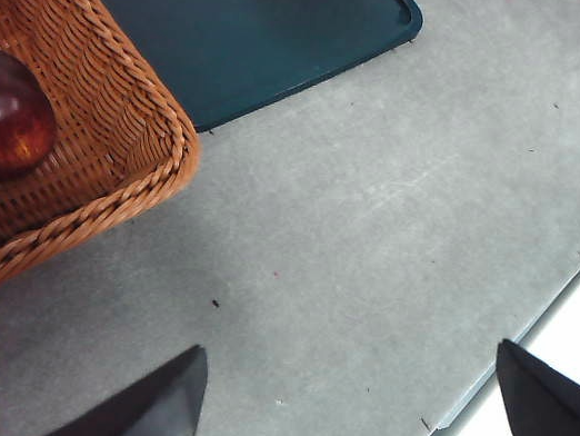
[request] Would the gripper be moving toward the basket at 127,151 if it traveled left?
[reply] Yes.
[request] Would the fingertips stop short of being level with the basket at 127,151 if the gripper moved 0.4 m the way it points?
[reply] No.
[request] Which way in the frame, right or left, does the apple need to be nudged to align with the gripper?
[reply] right
